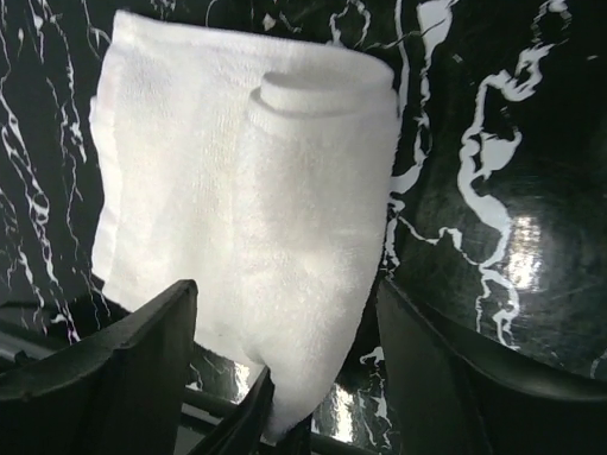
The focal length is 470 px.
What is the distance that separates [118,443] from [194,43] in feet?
0.676

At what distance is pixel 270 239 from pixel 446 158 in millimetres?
89

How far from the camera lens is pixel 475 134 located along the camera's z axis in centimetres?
20.6

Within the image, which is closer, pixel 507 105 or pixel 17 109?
pixel 507 105

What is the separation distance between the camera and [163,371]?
0.111 m

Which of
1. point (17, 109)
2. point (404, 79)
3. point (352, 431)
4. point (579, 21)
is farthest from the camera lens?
point (17, 109)

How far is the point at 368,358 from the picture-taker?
273mm

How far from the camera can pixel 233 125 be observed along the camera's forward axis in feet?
0.775

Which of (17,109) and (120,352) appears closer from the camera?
(120,352)

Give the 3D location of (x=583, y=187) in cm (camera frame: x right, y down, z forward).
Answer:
(11.7, -1.7, 19.5)

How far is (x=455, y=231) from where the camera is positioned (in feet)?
0.738

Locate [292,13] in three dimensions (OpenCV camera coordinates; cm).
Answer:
(-0.5, -10.2, 22.1)

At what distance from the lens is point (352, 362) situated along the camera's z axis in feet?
0.918

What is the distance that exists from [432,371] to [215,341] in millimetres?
219

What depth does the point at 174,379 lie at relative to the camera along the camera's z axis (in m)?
0.122

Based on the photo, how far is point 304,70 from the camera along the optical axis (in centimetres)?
21.1

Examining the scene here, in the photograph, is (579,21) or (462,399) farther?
(579,21)

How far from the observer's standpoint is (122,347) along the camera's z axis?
9.1 cm

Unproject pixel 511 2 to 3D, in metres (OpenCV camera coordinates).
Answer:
(0.081, -0.088, 0.183)

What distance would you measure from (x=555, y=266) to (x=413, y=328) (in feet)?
0.439

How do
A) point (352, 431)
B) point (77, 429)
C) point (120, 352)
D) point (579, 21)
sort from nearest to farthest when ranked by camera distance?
1. point (77, 429)
2. point (120, 352)
3. point (579, 21)
4. point (352, 431)

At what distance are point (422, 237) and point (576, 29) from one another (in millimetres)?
107

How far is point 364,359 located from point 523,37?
0.185 meters
